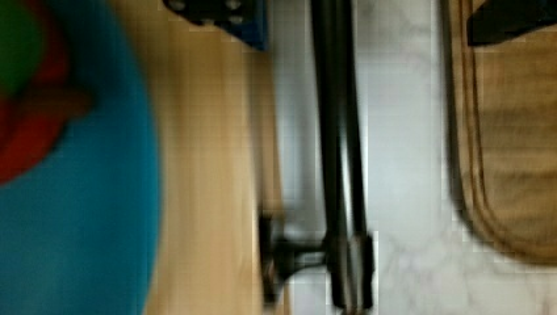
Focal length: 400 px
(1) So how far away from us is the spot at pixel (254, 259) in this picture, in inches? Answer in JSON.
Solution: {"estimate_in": 6.5}
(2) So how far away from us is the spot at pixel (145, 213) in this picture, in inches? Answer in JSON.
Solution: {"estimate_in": 5.8}
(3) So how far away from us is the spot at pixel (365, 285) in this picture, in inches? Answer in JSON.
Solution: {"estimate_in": 8.0}
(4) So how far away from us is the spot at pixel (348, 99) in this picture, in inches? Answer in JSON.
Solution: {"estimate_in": 8.0}
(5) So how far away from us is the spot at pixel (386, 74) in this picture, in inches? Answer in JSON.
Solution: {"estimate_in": 11.3}
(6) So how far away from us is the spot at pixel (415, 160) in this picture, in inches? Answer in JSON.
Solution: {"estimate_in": 11.3}
